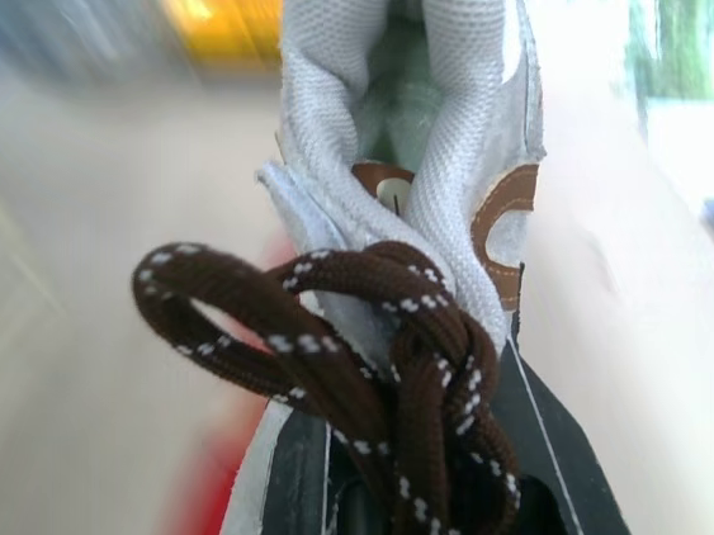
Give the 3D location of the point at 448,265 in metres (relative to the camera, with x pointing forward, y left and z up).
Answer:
(0.066, -0.012, 0.000)

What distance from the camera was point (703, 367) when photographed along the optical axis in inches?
8.77

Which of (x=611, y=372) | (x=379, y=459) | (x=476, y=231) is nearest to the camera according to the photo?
(x=379, y=459)

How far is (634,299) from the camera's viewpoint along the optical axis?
0.248 metres

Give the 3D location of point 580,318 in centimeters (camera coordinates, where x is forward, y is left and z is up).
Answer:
(24.1, -10.9, -2.5)

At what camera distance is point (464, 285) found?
0.065 m

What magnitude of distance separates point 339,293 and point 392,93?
0.149 ft

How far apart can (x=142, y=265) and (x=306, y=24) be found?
43 mm

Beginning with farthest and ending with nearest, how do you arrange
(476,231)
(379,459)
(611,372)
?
(611,372) > (476,231) > (379,459)

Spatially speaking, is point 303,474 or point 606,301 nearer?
point 303,474

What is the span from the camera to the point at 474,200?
0.260 ft

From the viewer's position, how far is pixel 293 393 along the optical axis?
0.062m

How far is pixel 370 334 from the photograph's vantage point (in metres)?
0.062

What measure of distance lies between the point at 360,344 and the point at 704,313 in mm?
250

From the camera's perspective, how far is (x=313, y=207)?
0.070 metres

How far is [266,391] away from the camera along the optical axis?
6.2 cm

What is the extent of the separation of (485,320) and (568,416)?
0.057 ft

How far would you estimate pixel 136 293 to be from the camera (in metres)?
0.061

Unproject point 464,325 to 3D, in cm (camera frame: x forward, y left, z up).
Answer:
(6.1, -1.3, -0.7)

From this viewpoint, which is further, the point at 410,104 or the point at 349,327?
the point at 410,104

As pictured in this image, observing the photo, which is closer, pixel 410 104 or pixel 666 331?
pixel 410 104
